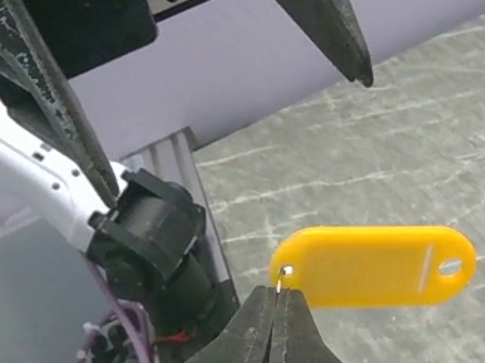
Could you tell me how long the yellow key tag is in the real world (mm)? around 48 millimeters
